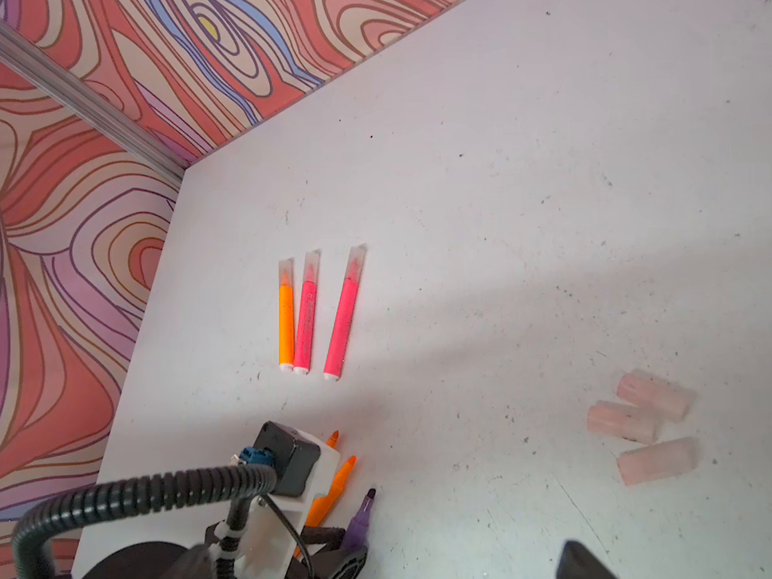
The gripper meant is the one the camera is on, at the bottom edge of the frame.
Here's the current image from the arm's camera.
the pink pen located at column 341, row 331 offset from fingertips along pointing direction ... 0.322 meters.
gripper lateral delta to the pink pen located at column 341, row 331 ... 0.045 meters left.
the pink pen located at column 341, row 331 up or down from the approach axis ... Down.
